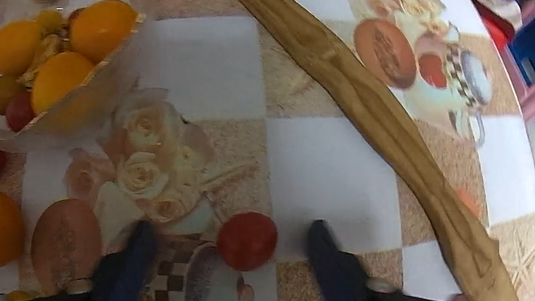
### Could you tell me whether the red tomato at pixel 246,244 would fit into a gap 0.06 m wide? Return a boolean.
true

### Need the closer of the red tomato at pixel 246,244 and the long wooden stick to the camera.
the red tomato

